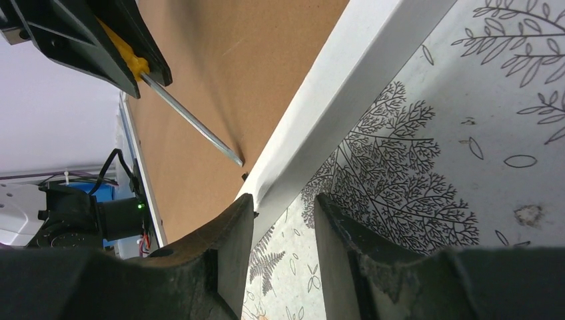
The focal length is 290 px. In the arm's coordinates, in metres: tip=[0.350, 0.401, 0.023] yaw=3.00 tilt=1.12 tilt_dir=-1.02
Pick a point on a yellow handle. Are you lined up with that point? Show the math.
Yellow handle: at (138, 65)
Spot straight below the gripper: (309, 194)
Offset right in the image ~ -0.089 m
Offset up in the image ~ 0.077 m
Image right, in the arm's axes = (cos(yaw), sin(yaw)) = (cos(3.00), sin(3.00)) = (-0.990, 0.141)
Image up, in the arm's axes = (-sin(yaw), cos(yaw)) = (-0.141, -0.990)
Move = offset right * image right + offset up * image up = -0.089 * (-0.990, 0.141) + 0.077 * (-0.141, -0.990) = (0.077, -0.089) m
Target = tip + move = (0.350, 0.401) + (0.077, -0.089) = (0.427, 0.312) m
Distance to move = sqrt(0.077**2 + (-0.089)**2) = 0.118 m
Lined up (within 0.02 m)? 0.118 >= 0.02, so no
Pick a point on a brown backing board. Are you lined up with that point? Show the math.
Brown backing board: at (240, 47)
Spot straight below the gripper: (309, 194)
Offset right in the image ~ -0.032 m
Offset up in the image ~ 0.081 m
Image right, in the arm's axes = (cos(yaw), sin(yaw)) = (cos(3.00), sin(3.00)) = (-0.990, 0.141)
Image up, in the arm's axes = (-sin(yaw), cos(yaw)) = (-0.141, -0.990)
Move = offset right * image right + offset up * image up = -0.032 * (-0.990, 0.141) + 0.081 * (-0.141, -0.990) = (0.020, -0.085) m
Target = tip + move = (0.350, 0.401) + (0.020, -0.085) = (0.370, 0.316) m
Distance to move = sqrt(0.020**2 + (-0.085)**2) = 0.087 m
Lined up (within 0.02 m)? 0.087 >= 0.02, so no
